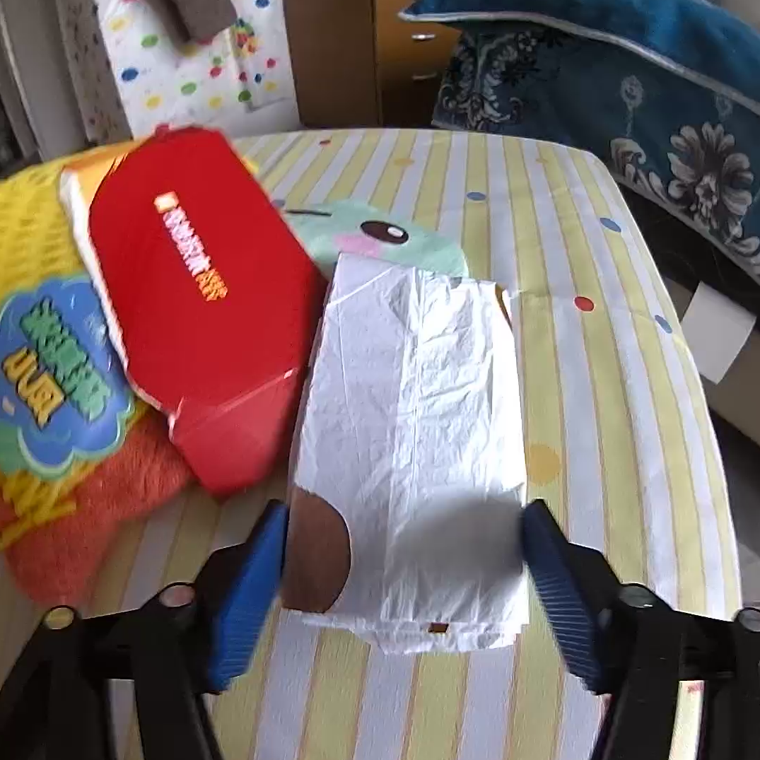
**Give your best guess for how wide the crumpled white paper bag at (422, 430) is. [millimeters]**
62 millimeters

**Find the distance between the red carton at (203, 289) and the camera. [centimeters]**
12.7 centimeters

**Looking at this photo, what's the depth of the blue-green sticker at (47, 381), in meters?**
0.097 meters

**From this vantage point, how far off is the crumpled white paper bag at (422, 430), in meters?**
0.114 meters

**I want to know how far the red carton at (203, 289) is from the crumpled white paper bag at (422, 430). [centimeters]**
8.3 centimeters

